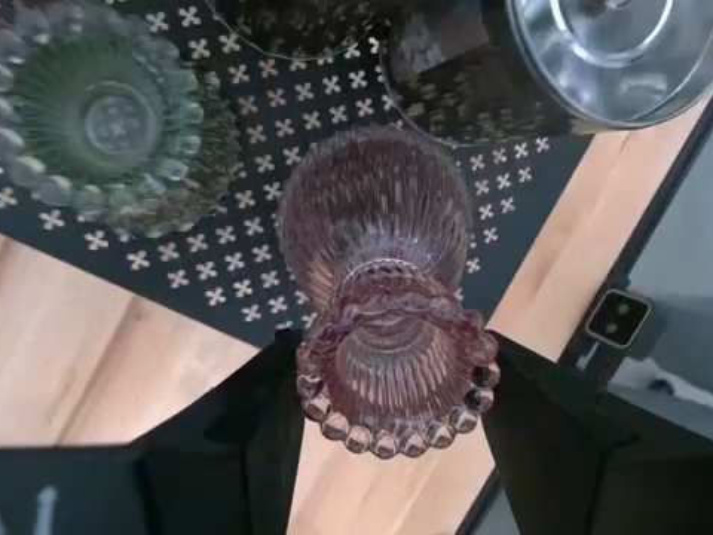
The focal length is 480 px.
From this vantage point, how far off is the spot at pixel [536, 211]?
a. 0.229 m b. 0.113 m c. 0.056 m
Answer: a
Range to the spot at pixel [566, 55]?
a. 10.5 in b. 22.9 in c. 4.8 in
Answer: c
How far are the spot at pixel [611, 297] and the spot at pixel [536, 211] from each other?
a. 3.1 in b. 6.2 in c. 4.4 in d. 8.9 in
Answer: d
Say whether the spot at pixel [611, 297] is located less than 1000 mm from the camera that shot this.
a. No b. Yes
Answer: b
